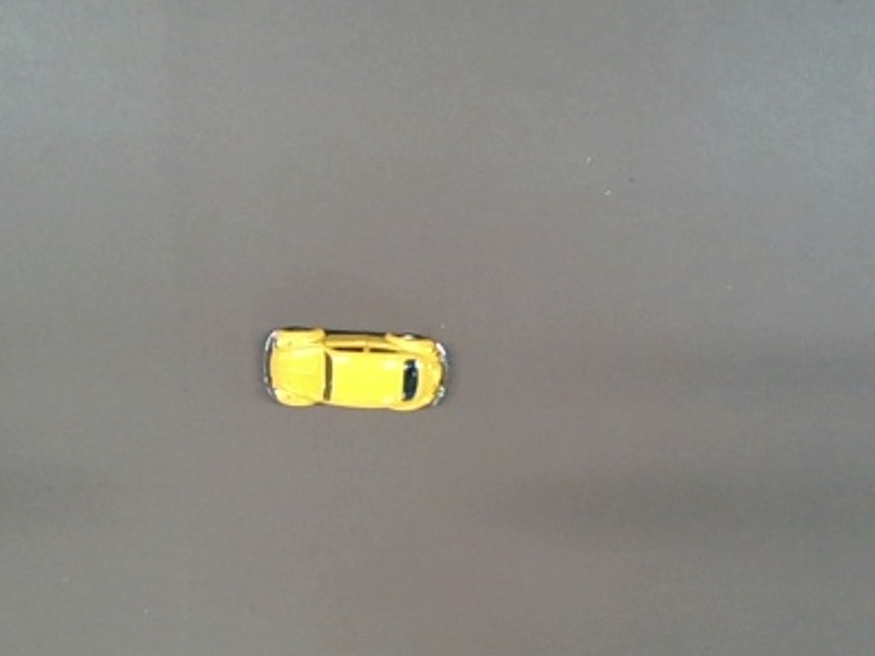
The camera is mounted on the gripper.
[request] Actual length of the yellow beetle car at (377,371), please.
a. 1 cm
b. 5 cm
c. 11 cm
d. 3 cm
[reply] c.
[request] Tell me how wide the yellow beetle car at (377,371) is.
a. 2 cm
b. 4 cm
[reply] b.
[request] What's the camera's distance to the yellow beetle car at (377,371)?
a. 51 cm
b. 94 cm
c. 28 cm
d. 172 cm
[reply] a.
